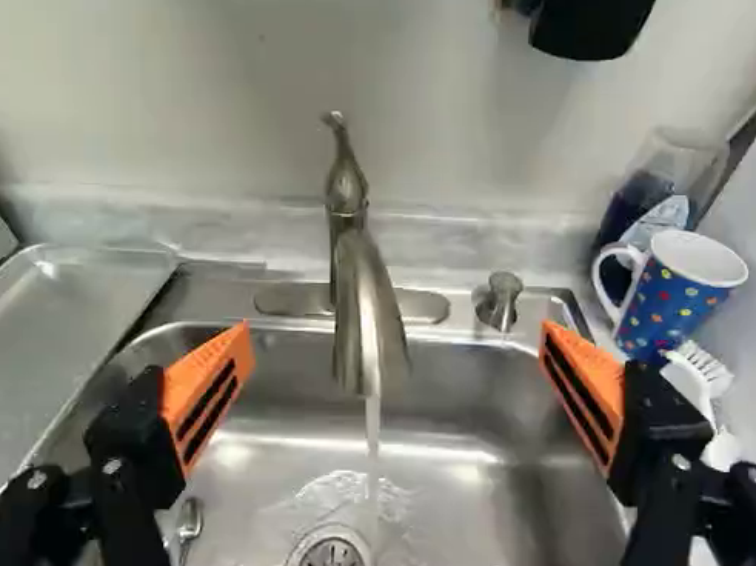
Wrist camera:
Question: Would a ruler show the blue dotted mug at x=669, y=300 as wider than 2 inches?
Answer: yes

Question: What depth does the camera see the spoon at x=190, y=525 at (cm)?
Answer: Somewhere near 46.6 centimeters.

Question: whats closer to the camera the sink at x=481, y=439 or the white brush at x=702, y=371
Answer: That's the white brush.

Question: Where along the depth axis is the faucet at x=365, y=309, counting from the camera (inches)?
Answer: About 9.3 inches.

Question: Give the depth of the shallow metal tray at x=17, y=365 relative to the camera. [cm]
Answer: It's roughly 40.7 centimeters from the lens.

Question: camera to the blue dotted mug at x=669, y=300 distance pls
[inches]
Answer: 14.9 inches from the camera.

